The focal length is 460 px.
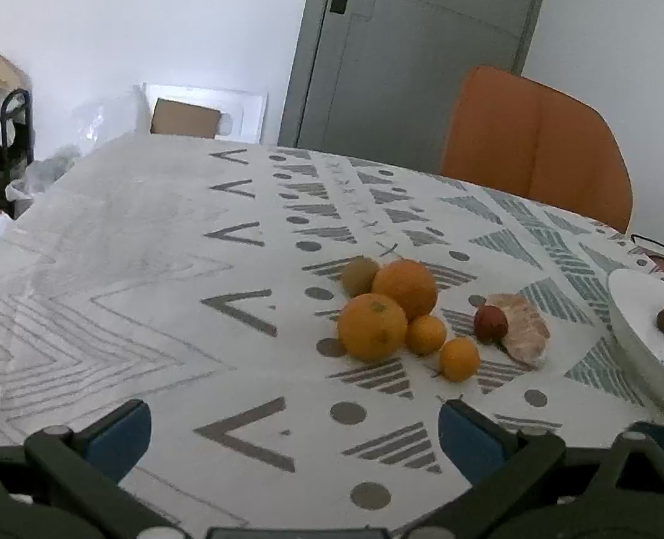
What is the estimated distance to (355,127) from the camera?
170.3 centimetres

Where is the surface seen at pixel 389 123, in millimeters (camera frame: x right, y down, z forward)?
(224, -562, 1708)

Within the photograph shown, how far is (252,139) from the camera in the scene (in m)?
1.65

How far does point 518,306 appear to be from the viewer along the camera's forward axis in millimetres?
313

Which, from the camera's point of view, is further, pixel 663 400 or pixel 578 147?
pixel 578 147

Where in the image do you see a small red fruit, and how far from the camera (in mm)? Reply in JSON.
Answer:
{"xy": [491, 323], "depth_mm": 288}

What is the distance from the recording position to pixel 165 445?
176 millimetres

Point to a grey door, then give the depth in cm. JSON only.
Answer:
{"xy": [420, 24], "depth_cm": 151.8}

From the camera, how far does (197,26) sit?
4.663 ft

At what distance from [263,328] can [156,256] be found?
0.302 feet

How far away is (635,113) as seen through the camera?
42.27 inches

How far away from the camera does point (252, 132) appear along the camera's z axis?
5.387 ft

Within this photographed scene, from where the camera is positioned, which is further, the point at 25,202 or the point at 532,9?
the point at 532,9

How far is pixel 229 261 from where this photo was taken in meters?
0.30

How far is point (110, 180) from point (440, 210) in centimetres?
31.8

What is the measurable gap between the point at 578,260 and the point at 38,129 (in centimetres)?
182.7

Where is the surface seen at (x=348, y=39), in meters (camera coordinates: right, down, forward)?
(0.070, -0.829, 1.521)

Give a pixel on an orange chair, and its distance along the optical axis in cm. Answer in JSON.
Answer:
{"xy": [538, 148], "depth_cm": 84.0}

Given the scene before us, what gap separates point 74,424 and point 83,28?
1.69m

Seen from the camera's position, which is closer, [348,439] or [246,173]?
[348,439]
